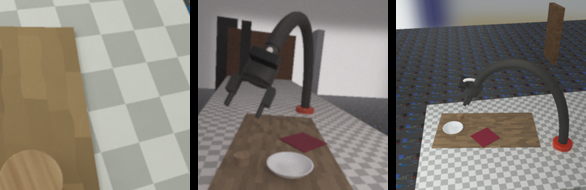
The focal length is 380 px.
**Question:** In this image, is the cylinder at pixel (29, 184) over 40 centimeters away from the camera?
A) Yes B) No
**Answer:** B) No

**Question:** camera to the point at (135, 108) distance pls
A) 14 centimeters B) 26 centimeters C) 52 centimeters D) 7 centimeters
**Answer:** B) 26 centimeters

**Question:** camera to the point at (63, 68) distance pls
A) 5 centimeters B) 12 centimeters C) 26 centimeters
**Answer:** C) 26 centimeters

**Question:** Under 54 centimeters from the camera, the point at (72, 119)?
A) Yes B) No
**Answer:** A) Yes

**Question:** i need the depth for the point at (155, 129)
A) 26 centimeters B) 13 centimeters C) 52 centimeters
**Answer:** A) 26 centimeters

